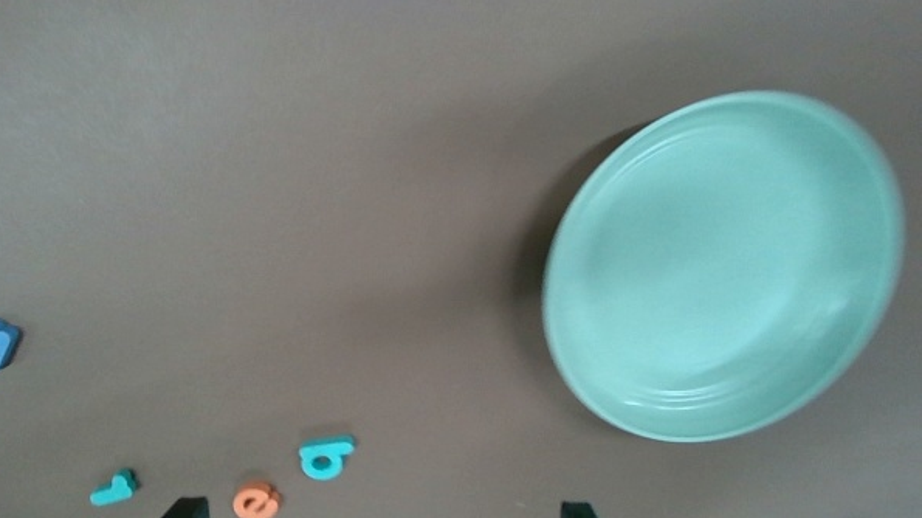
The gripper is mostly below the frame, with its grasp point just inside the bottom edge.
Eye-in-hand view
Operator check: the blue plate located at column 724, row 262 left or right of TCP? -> right
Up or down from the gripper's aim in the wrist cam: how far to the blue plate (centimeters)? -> up: 5.8 centimetres
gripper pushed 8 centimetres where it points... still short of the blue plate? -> yes
